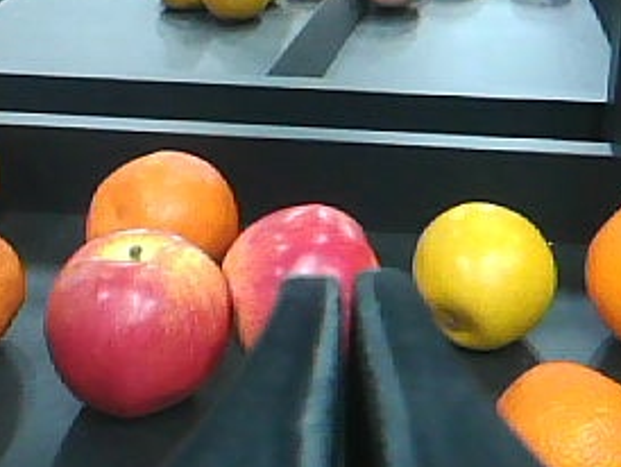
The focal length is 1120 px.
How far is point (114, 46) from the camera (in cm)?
120.8
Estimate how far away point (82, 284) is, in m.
0.572
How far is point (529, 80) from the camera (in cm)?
113.4
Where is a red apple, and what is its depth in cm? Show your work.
Pixel: (134, 325)
Endpoints: (138, 230), (138, 415)
Size in pixels = 415 − 230 = 185 px
True size ≈ 9.5 cm
Distance from the camera = focal length × true size ÷ size in pixels = 1120 × 9.5 ÷ 185 = 57.5 cm
